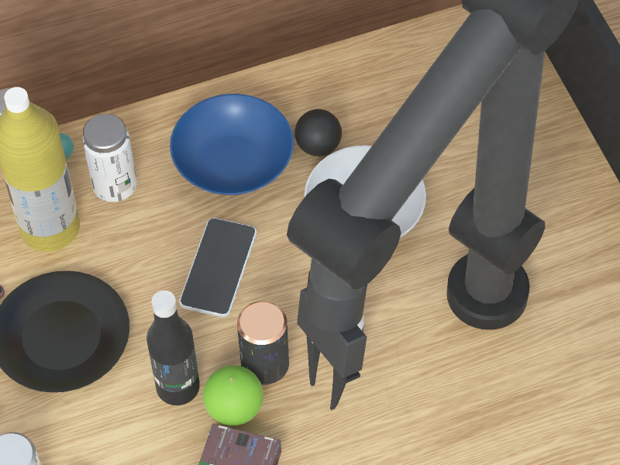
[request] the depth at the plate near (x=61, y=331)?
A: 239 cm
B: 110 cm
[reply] A: 239 cm
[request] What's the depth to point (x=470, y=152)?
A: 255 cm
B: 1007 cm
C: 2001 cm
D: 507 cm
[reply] A: 255 cm
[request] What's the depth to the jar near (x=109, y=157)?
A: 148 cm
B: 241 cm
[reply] B: 241 cm
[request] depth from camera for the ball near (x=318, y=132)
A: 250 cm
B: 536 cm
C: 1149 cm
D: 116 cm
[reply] A: 250 cm
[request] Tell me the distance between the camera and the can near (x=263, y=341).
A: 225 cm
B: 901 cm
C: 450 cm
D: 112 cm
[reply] A: 225 cm
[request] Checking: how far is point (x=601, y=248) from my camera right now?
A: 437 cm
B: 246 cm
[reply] B: 246 cm
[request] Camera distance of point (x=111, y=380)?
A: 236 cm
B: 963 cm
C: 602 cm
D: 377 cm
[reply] A: 236 cm
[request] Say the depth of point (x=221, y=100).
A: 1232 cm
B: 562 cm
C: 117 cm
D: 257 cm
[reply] D: 257 cm
